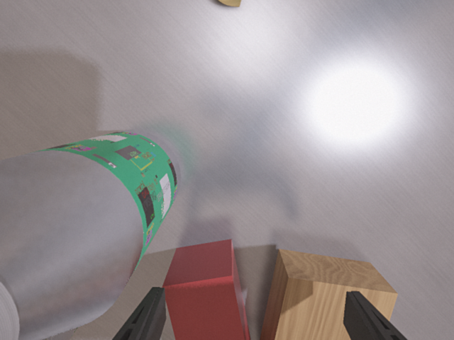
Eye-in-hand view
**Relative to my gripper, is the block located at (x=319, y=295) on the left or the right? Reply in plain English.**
Confirmed: right.

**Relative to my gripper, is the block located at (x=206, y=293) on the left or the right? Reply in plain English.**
Confirmed: left.

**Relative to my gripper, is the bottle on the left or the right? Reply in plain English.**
Confirmed: left.

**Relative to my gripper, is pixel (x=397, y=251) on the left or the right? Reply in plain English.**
Confirmed: right.

